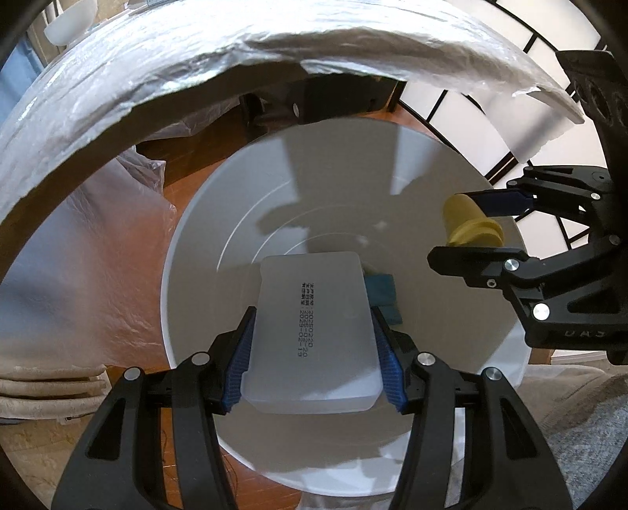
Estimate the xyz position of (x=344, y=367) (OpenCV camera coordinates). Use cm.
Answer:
(1.2, 4.2, 8.2)

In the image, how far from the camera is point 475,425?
4.7 centimetres

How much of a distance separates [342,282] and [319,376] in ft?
0.147

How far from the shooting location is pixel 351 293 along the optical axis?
10.5 centimetres

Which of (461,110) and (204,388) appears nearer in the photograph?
(204,388)

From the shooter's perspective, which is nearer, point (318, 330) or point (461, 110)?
point (318, 330)

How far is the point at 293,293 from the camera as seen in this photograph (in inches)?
4.08

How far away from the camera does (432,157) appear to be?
154 mm

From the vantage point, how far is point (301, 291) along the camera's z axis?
105 mm

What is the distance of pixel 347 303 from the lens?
10.2 cm

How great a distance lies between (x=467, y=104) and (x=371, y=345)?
4.357 ft

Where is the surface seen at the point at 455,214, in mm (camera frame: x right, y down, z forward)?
(71, -20, 103)

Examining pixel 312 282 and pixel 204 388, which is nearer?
pixel 204 388

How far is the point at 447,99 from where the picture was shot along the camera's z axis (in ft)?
3.054

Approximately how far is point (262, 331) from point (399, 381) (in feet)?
0.181

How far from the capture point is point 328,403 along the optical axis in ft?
0.242

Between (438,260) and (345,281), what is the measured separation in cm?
4.3

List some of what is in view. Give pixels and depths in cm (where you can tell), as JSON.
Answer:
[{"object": "bin", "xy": [188, 251]}, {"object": "white lid", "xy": [314, 334], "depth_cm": 9.0}]
